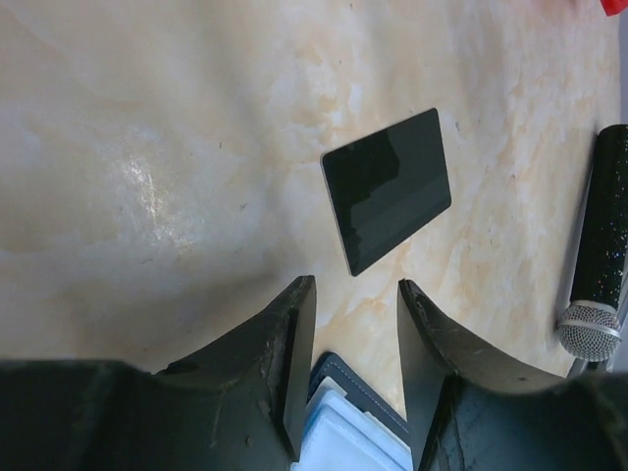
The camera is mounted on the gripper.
Input: So how far away from us is the surface at (329, 164) in this picture, in m?
Output: approx. 0.166 meters
Input: Check whether the surface at (310, 240) lies at a greater depth than the surface at (542, 102).
Output: no
Input: Which object has the greater depth, the surface at (140, 189) or the surface at (462, 306)?
Output: the surface at (462, 306)
Input: Taking depth into account, what's the distance between the surface at (542, 102) and the surface at (265, 251), in m?
Output: approx. 0.268 meters
Input: From the camera, how far is the surface at (280, 27), in m?
Output: approx. 0.145 meters
